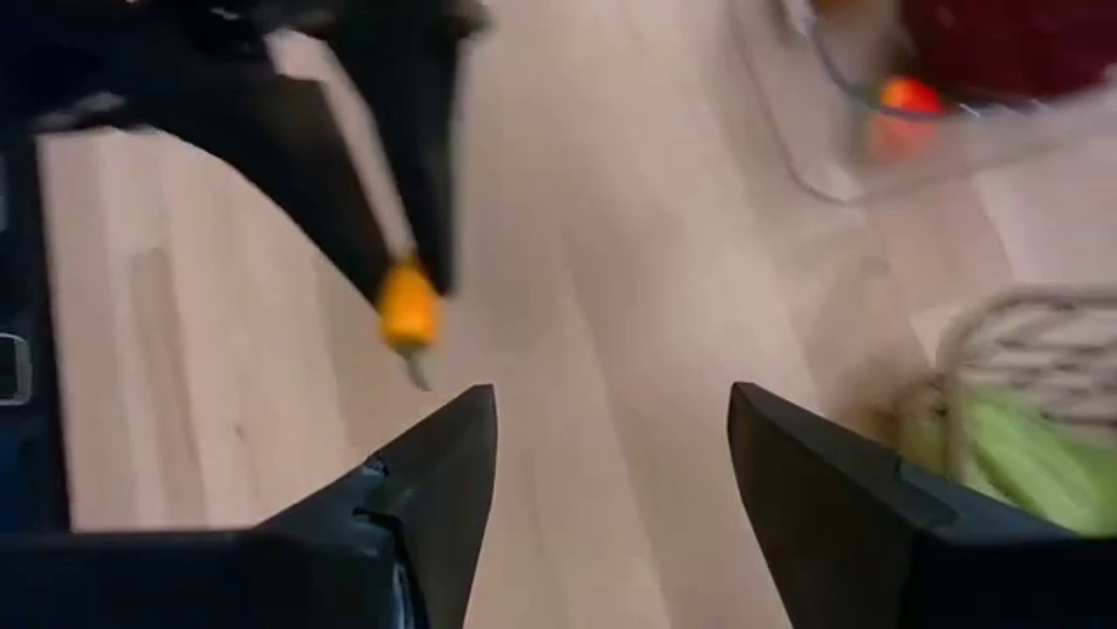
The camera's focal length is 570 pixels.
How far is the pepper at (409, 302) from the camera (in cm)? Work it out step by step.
Real size ≈ 3.1 cm
Edges: (405, 364), (413, 254)
Apparent size = sqrt((413 - 405)^2 + (364 - 254)^2) = 110 px
Depth = focal length * real size / apparent size = 570 * 3.1 / 110 = 16.1 cm
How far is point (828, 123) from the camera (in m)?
0.27
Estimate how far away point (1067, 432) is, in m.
0.18
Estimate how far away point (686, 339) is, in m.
0.27
